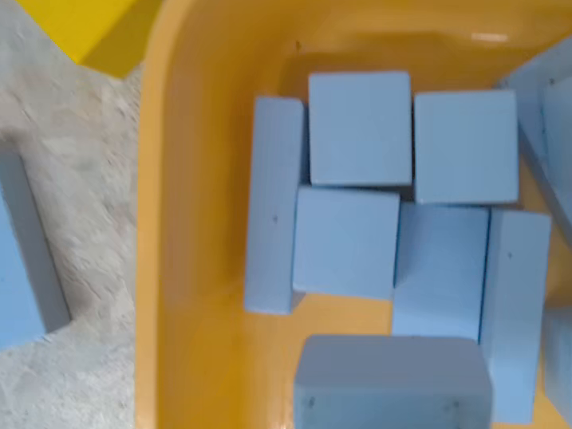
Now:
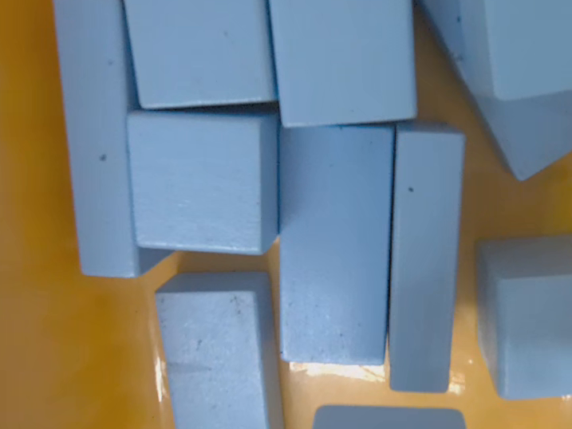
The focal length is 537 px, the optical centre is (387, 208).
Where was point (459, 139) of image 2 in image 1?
[548, 218]
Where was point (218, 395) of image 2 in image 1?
hidden
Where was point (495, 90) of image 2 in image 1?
out of view
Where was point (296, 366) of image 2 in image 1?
hidden
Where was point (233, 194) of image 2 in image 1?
[374, 251]
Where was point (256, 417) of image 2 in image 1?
out of view
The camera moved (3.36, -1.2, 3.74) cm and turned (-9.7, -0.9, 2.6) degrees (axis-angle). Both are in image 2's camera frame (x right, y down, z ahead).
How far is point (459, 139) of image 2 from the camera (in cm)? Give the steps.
In image 1: (548, 218)
Lens distortion: small
Corrected for the turn = (548, 218) rotated by (9.7, 0.9, -2.6) degrees = (558, 119)
Shift in x = 558 - 459 = 99 px
Pixels from centre = 558 - 387 = 171 px
Depth = (focal length * move right - pixels from centre * move ahead) / shift = (537 * 3.36 - 171 * 3.74) / 99 = (1804.32 - 639.54) / 99 = 1164.78 / 99 = 11.8 cm
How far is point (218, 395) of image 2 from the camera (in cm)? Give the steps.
In image 1: hidden, so can't triangulate
Estimated depth ~ 15.0 cm
